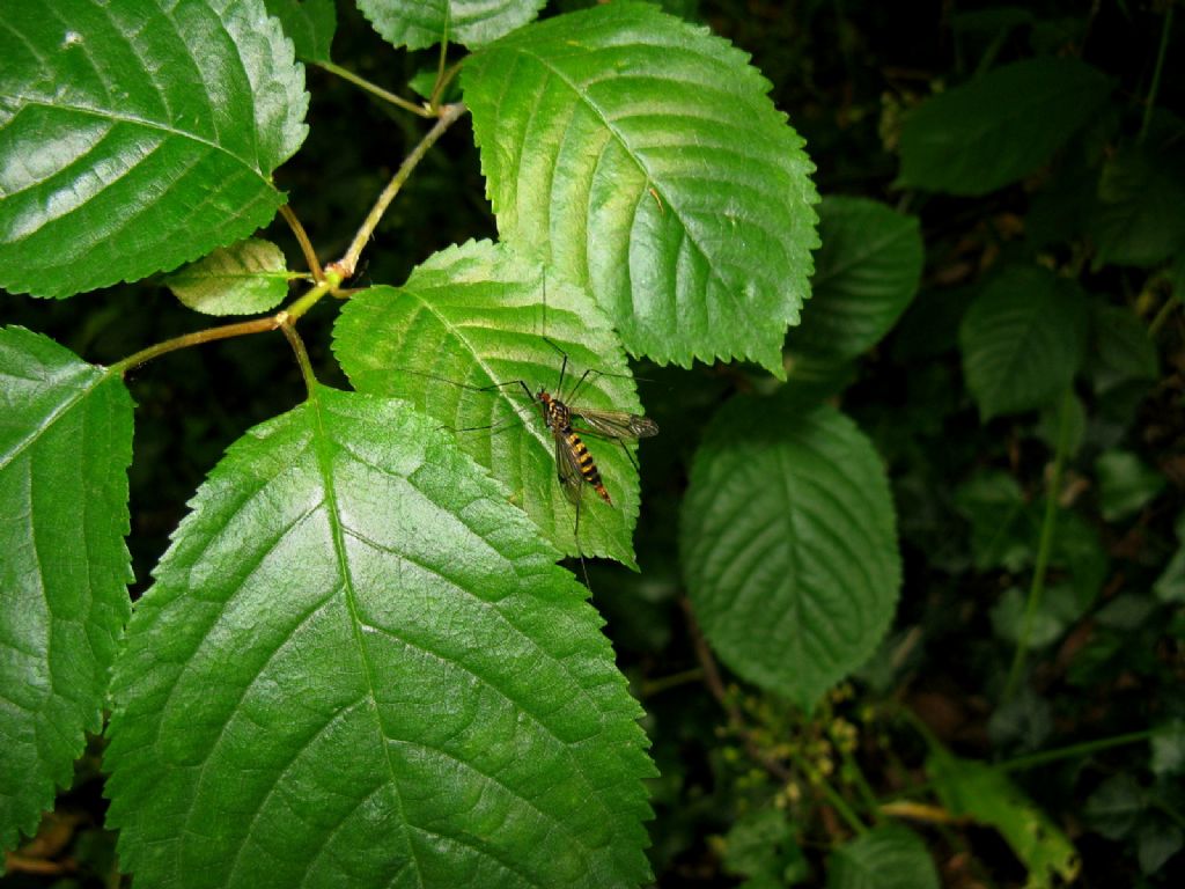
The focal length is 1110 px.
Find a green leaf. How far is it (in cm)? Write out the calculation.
Pixel: (492, 351)
Edge pixels: (406, 283), (637, 516)
Span in pixels = √((637 − 406)² + (516 − 283)²) = 328 px
Real span ≈ 3.8 cm
Distance from the camera = focal length × real span / span in pixels = 1110 × 3.8 / 328 = 12.9 cm
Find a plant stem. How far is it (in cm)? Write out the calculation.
Pixel: (1040, 546)
Edge pixels: (1007, 700), (1072, 388)
Span in pixels = √((1072 − 1007)² + (700 − 388)²) = 319 px
Real span ≈ 8.1 cm
Distance from the camera = focal length × real span / span in pixels = 1110 × 8.1 / 319 = 28.2 cm
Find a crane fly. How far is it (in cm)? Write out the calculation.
Pixel: (559, 424)
Edge pixels: (509, 329), (611, 533)
Span in pixels = √((611 − 509)² + (533 − 329)²) = 228 px
Real span ≈ 2.7 cm
Distance from the camera = focal length × real span / span in pixels = 1110 × 2.7 / 228 = 13.1 cm
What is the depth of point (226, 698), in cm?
11.9
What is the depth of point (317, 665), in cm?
12.0
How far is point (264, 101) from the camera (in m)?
0.132
